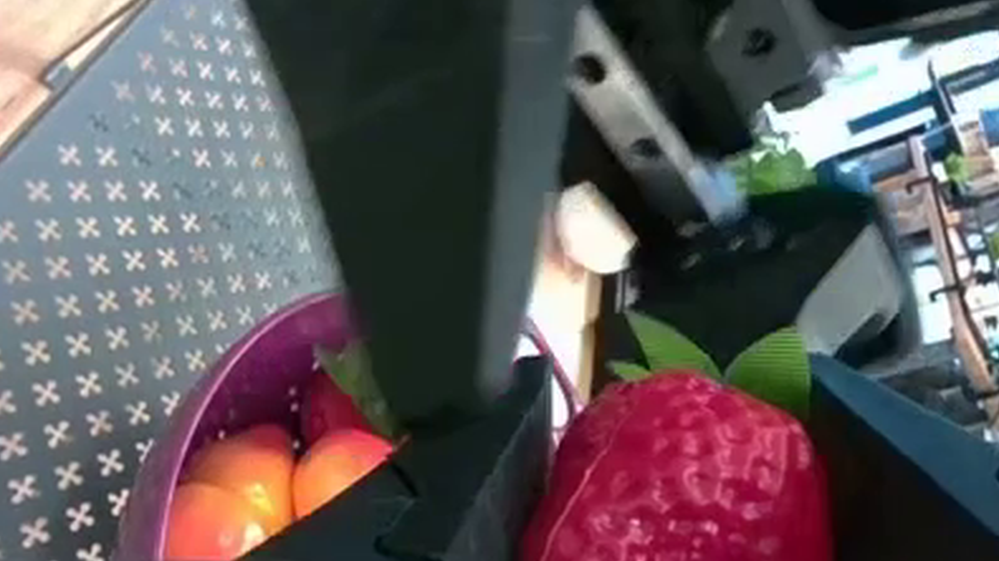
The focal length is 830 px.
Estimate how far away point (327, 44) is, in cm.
9.1
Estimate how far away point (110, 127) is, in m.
0.253
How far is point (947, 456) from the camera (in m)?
0.075
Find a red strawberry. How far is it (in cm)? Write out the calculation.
Pixel: (676, 516)
Edges: (546, 491), (833, 554)
Size in pixels = sqrt((833 - 546)^2 + (554 - 491)^2) = 294 px
Actual size ≈ 3.2 cm
Depth = focal length * actual size / size in pixels = 830 * 3.2 / 294 = 9.0 cm
